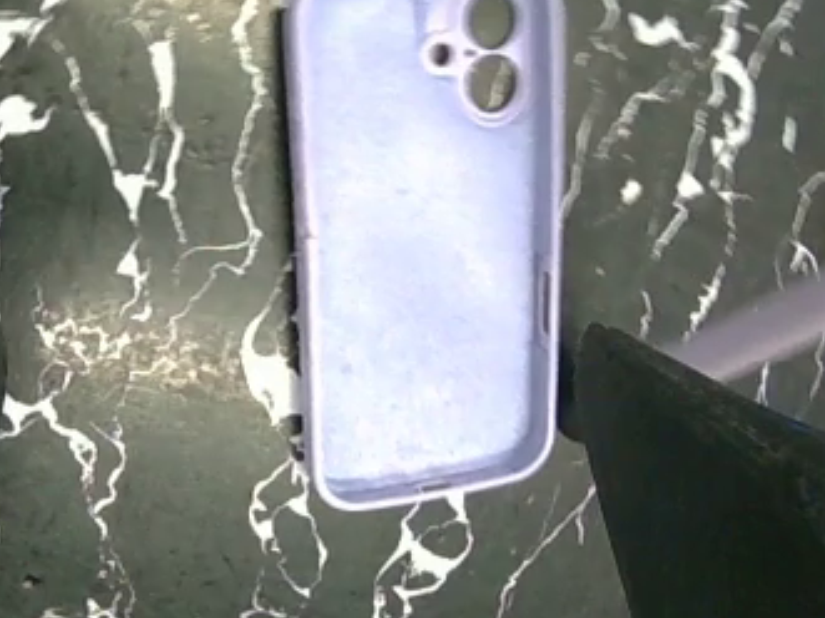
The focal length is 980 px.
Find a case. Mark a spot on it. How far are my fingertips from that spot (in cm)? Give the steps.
Where the fingertips would meet: pixel (288, 349), depth ~ 14.9 cm
Case: pixel (424, 235), depth ~ 27.5 cm
Ahead = object depth - fingertip depth = 27.5 - 14.9 = 12.6 cm
Right of the fingertips ~ 3.7 cm
Down from the fingertips ~ -1.7 cm
Total distance = sqrt(ahead**2 + right**2 + down**2) = sqrt(12.6**2 + 3.7**2 + (-1.7)**2) = 13.2 cm
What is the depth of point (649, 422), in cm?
11.9
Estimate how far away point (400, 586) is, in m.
0.30
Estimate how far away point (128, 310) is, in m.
0.26
